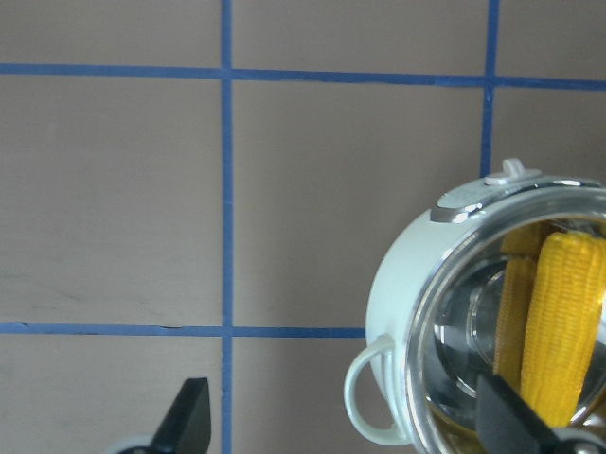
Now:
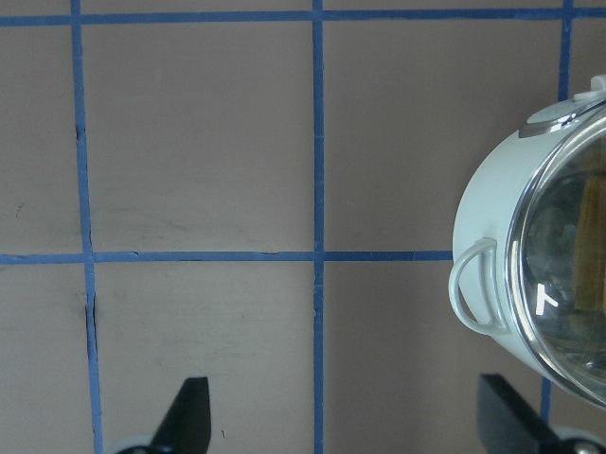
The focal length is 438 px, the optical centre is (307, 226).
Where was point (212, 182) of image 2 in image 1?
[111, 249]
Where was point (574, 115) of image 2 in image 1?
[480, 206]
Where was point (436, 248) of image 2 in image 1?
[354, 325]
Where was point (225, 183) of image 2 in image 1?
[126, 250]
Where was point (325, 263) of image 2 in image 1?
[234, 339]
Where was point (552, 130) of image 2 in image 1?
[457, 220]
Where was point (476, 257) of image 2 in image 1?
[377, 357]
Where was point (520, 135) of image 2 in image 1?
[431, 217]
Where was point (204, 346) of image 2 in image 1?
[99, 428]
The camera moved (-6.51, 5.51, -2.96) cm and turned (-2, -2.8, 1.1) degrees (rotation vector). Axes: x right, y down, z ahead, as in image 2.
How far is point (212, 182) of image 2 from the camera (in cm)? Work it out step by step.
Same point in image 1: (111, 249)
Lens distortion: small
Without the rotation = (111, 249) rotated by (2, 2.8, -1.1) degrees = (137, 237)
Disparity in x = 137 - 212 = -75 px
Pixels from centre = 137 - 307 = -170 px
Depth = (focal length · move right - pixels from centre · move ahead) / disparity = (438 · (-6.51) - (-170) · (-2.96)) / (-75) = (-2851.38 - 503.2) / (-75) = -3354.58 / (-75) = 44.7 cm
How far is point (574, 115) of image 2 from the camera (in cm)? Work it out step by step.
Same point in image 1: (480, 206)
Lens distortion: small
Without the rotation = (480, 206) rotated by (2, 2.8, -1.1) degrees = (505, 186)
Disparity in y = 186 - 115 = 71 px
Pixels from centre = 186 - 226 = -40 px
Depth = (focal length · move down - pixels from centre · move ahead) / disparity = (438 · 5.51 - (-40) · (-2.96)) / 71 = (2413.38 - 118.4) / 71 = 2294.98 / 71 = 32.3 cm
